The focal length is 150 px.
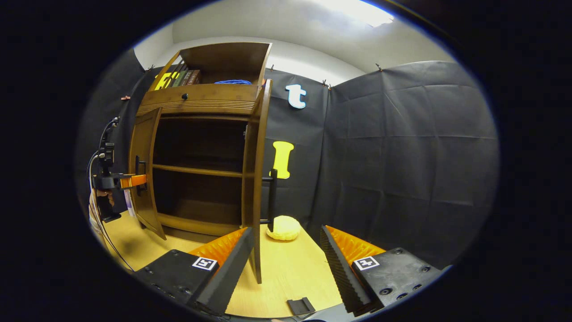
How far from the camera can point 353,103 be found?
2.931 ft

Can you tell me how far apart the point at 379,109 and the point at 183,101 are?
1015 mm

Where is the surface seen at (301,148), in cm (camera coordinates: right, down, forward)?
(11.3, -14.1, 111.1)

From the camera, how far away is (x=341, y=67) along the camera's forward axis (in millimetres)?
1314

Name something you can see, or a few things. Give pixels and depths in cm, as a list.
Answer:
- wooden floor (290,273): 39.3 cm
- shoe cabinet (201,165): 72.8 cm
- yellow cushion (282,227): 64.7 cm

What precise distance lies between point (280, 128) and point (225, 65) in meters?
0.675

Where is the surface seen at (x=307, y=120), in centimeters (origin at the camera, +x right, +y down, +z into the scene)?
(16.9, -40.4, 111.6)

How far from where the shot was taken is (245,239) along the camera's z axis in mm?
115

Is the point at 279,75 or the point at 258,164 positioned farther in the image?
the point at 279,75

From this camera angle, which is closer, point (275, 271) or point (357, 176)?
point (275, 271)

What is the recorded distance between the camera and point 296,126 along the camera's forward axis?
3.571ft

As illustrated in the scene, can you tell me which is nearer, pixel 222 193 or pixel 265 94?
pixel 265 94

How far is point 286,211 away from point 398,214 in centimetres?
83.9

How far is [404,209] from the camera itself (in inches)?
20.09

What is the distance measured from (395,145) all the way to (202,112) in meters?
0.910

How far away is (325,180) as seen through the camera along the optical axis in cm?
109.4

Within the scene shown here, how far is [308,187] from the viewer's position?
115.6 centimetres

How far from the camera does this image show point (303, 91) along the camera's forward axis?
3.585 ft
